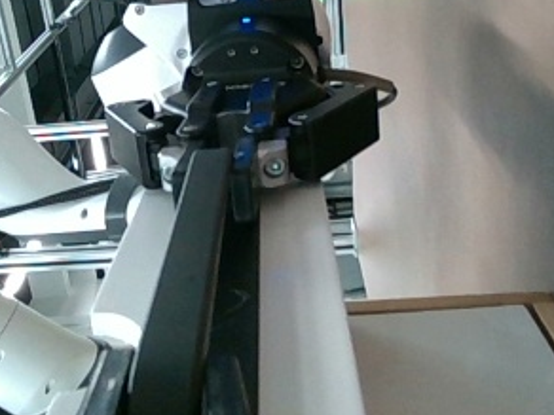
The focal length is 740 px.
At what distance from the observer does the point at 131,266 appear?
0.258 m

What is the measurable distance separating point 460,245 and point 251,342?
16.89 inches

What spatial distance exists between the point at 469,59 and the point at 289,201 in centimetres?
28.2

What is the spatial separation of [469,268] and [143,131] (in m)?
0.333

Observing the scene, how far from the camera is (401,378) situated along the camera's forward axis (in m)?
0.346

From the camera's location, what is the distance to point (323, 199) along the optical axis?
279mm

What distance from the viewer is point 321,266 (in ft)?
0.781

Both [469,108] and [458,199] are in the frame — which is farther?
[458,199]

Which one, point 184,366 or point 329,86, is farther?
point 329,86

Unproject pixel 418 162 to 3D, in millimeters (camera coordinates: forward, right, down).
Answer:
(740, 139, -46)

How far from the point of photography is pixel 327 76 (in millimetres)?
373

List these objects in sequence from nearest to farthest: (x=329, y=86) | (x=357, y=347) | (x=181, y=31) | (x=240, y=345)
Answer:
(x=240, y=345) < (x=329, y=86) < (x=357, y=347) < (x=181, y=31)

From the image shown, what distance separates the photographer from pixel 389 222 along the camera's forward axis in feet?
3.165

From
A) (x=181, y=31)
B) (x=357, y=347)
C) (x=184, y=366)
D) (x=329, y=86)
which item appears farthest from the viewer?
(x=181, y=31)

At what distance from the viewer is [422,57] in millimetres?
671

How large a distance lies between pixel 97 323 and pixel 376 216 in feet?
3.032

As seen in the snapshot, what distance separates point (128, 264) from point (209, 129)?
7.2cm

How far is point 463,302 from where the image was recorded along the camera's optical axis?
0.398 meters

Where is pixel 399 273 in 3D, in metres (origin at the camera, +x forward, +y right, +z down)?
(0.895, 0.143, 0.077)

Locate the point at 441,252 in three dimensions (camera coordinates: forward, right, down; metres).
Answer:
(0.672, 0.145, 0.039)

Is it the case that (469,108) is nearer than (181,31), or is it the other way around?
(181,31)

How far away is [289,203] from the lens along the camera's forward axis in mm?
276

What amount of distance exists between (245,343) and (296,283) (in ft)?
0.114
